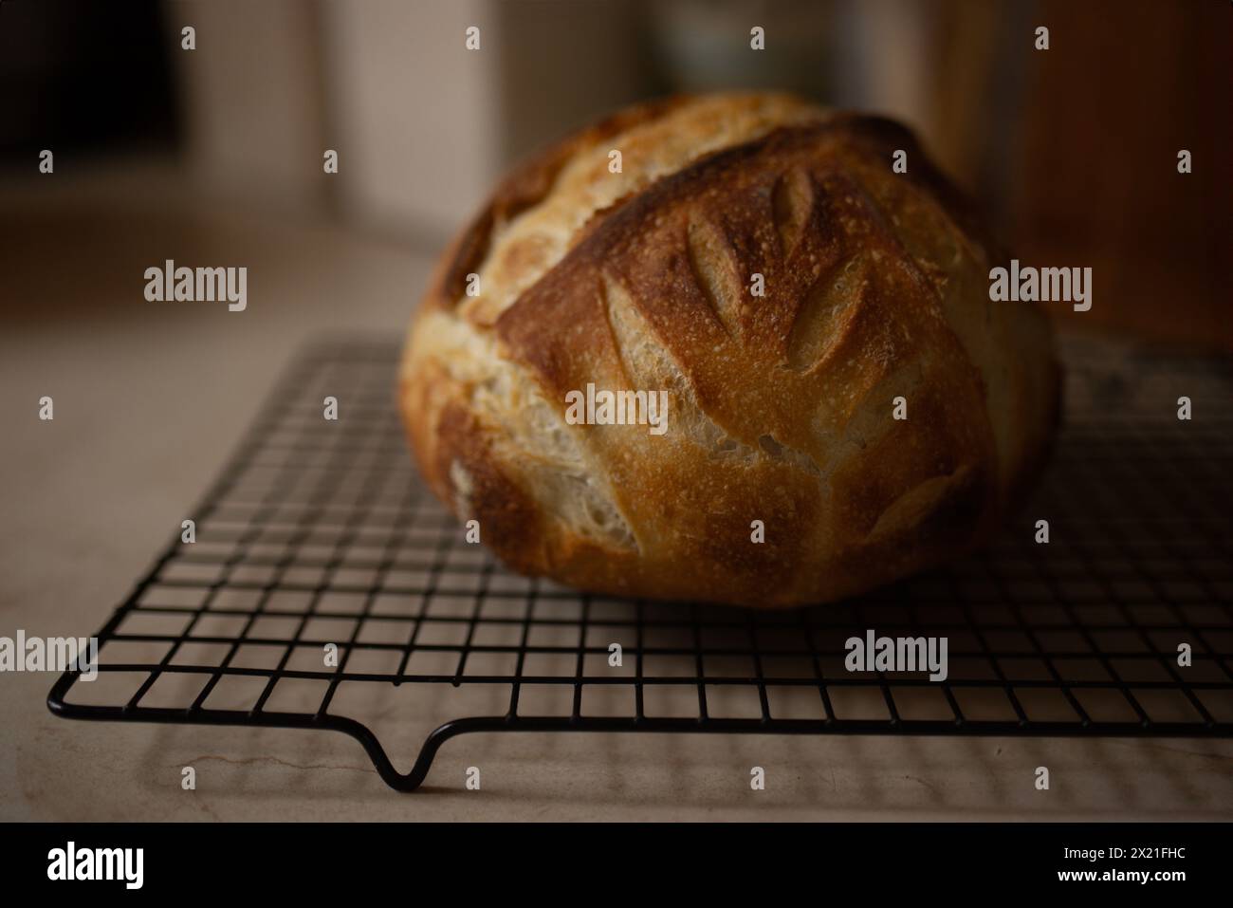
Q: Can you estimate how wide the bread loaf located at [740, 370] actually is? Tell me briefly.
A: About 20.0 cm.
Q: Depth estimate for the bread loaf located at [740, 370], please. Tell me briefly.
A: Estimated at 45.7 cm.
